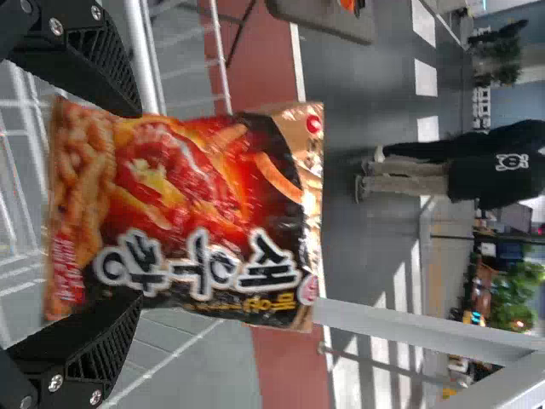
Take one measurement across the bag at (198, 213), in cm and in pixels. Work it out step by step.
True size ~ 18.5 cm
Edges: (50, 209), (320, 217)
Size in the image = sqrt((320 - 50)**2 + (217 - 209)**2) = 270 px
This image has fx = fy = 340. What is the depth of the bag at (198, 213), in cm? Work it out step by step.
Depth = focal length * true size / size in the image = 340 * 18.5 / 270 = 23.3 cm
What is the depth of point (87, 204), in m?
0.220
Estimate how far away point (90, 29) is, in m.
0.113
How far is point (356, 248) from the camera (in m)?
3.207
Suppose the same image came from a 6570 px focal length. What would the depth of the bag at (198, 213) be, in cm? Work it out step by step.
Depth = focal length * true size / size in the image = 6570 * 18.5 / 270 = 450.2 cm
